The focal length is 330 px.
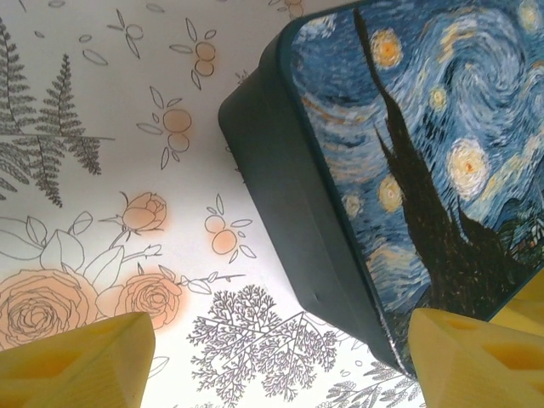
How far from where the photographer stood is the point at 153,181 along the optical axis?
0.487 ft

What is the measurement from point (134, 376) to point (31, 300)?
77mm

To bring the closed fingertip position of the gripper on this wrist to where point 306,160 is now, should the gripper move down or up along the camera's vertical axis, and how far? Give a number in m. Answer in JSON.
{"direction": "up", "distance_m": 0.048}

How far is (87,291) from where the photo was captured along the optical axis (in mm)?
138

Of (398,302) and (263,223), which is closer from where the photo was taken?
(398,302)

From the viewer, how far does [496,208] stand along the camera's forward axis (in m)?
0.131

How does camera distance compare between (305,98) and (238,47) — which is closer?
(305,98)

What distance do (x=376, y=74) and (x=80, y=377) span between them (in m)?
0.110

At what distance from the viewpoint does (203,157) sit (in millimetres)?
158

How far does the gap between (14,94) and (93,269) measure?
0.247 ft

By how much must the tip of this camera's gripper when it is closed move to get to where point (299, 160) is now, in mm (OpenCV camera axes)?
(6, -48, 10)

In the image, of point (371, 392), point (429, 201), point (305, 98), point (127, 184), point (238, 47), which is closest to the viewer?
point (305, 98)

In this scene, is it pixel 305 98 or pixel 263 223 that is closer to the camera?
pixel 305 98

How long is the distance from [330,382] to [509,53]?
18.3 cm

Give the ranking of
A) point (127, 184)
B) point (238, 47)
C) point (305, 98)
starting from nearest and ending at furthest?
point (305, 98) → point (127, 184) → point (238, 47)

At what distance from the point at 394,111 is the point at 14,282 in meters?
0.154

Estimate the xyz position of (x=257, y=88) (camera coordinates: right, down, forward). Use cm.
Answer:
(-0.6, -3.8, 10.8)

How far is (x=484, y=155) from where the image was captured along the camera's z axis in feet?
0.419

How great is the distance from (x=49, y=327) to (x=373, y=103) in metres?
0.150

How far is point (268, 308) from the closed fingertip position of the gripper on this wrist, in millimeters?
81

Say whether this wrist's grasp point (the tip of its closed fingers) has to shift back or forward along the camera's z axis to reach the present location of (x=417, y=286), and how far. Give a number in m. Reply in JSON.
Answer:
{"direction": "forward", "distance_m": 0.020}

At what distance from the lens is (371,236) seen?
0.105m

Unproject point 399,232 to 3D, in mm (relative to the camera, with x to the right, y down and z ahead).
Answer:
(42, 9, 110)

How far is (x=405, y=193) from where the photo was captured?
0.111 meters

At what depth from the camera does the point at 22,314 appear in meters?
0.128

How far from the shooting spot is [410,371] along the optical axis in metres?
0.112

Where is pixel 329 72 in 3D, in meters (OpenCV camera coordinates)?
(0.016, -0.039, 0.098)
